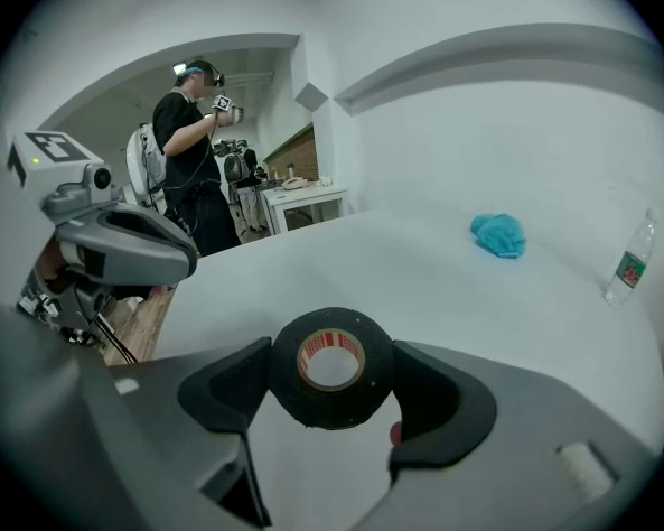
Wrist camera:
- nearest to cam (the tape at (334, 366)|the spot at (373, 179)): The tape at (334, 366)
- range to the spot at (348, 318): 11.5 cm
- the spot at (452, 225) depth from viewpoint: 45.6 cm
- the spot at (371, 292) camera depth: 26.8 cm
